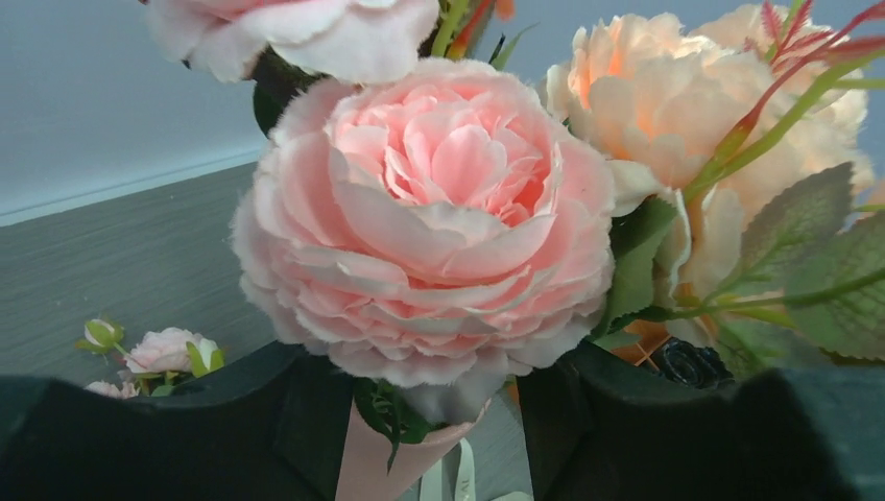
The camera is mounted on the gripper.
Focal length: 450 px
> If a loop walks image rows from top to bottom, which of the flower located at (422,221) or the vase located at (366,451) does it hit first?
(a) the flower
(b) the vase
(a)
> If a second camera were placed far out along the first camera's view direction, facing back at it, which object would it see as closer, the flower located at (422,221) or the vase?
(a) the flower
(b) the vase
(b)
